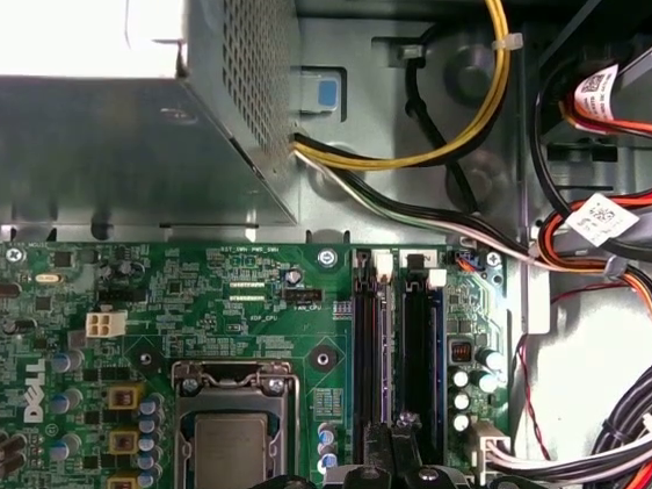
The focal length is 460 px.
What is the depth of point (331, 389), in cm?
19.7
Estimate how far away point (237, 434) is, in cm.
18.9
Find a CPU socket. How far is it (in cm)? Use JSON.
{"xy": [238, 438], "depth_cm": 18.9}
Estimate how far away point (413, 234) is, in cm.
20.8
